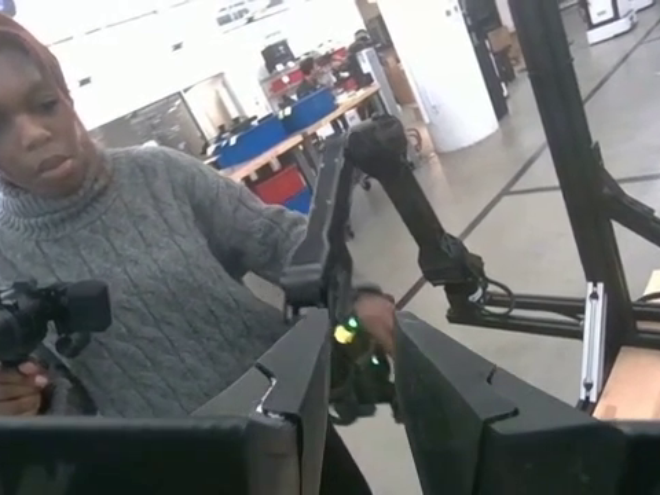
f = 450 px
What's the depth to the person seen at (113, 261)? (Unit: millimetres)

539 millimetres

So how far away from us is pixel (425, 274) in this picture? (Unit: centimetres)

77 centimetres

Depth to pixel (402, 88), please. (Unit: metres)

4.68 metres

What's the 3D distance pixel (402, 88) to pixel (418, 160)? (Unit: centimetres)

77 centimetres

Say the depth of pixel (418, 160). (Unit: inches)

192 inches

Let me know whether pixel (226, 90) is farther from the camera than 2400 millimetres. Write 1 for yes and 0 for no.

1

